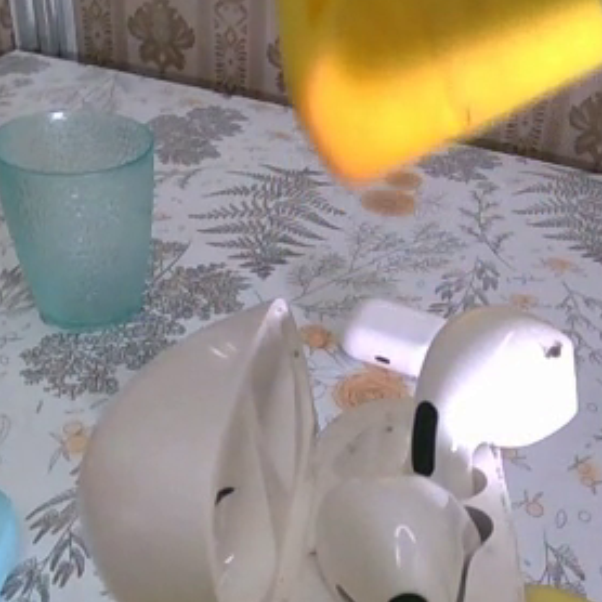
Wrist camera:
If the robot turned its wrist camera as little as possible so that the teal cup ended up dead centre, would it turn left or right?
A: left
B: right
A
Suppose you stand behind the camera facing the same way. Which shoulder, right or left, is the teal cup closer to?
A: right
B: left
B
